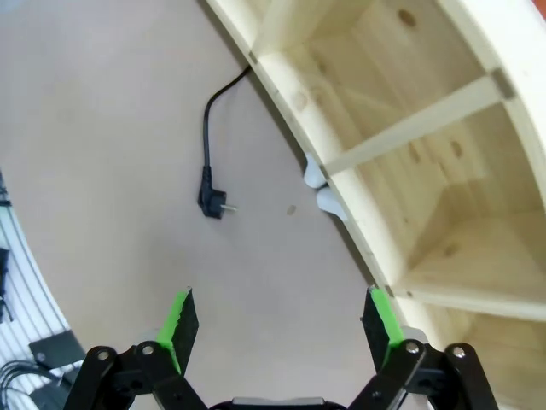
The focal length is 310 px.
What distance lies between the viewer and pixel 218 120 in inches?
16.76

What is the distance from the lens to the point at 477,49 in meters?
0.151

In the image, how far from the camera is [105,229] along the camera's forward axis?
1.191 feet

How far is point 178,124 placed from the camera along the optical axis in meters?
0.408

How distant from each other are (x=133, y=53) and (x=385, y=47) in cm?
38.2

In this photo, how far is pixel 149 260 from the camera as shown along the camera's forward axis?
37.6cm

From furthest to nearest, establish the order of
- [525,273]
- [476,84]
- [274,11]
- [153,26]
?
[153,26], [274,11], [525,273], [476,84]

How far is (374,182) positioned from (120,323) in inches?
15.39

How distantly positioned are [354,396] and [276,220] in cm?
32.0

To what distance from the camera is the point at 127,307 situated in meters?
0.359

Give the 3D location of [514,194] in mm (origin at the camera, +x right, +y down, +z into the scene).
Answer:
(328, -24, 337)

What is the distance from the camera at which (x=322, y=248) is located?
0.448 meters

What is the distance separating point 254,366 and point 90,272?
0.258 metres

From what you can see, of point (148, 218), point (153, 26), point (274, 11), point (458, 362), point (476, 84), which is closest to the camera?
point (458, 362)

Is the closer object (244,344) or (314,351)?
(244,344)

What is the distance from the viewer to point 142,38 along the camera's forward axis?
0.404 meters

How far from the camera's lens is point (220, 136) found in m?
0.423

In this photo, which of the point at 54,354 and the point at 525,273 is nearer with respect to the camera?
the point at 525,273

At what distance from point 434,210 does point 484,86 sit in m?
0.305

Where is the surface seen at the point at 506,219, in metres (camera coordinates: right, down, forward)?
(0.321, 0.012, 0.351)

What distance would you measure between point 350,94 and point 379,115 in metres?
0.053

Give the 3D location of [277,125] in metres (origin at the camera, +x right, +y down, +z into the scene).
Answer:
(0.001, -0.128, 0.450)

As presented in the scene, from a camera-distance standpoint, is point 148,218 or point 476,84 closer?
point 476,84
